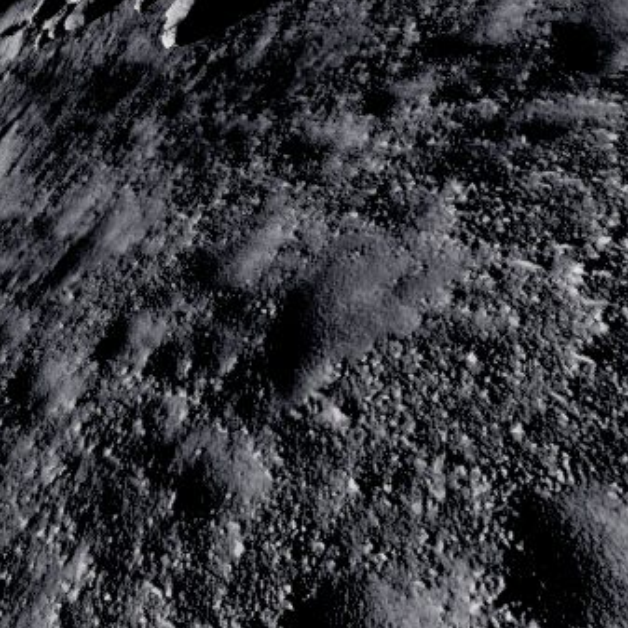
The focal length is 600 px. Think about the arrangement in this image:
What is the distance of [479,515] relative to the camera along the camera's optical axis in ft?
9.57

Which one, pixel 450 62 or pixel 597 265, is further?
pixel 450 62

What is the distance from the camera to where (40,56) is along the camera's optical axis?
16.0 m

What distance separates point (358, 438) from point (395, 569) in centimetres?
88

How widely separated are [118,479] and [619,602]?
2981 millimetres

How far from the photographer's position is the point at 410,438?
342cm

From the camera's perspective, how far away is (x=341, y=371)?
13.3 feet

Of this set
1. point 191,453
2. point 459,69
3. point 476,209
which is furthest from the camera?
point 459,69

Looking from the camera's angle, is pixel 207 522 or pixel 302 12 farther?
pixel 302 12

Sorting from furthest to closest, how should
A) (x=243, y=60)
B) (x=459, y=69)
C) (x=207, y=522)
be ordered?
(x=243, y=60) → (x=459, y=69) → (x=207, y=522)

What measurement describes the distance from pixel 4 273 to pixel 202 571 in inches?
249

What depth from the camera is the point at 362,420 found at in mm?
3647

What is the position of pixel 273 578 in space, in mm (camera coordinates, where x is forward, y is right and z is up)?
(2962, -215, -1388)

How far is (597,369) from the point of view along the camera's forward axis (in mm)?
3401

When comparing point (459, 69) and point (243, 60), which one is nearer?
point (459, 69)

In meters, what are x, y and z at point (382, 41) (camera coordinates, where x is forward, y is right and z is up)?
(8.78, 0.82, 3.54)

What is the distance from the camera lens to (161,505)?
361 cm

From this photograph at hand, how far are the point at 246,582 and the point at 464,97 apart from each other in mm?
5318

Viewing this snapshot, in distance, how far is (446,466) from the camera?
3197 millimetres

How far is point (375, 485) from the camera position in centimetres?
324

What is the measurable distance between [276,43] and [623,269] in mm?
7906

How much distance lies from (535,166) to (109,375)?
3.83 m

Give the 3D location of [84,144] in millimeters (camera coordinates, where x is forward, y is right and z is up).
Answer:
(10612, -4112, 2965)
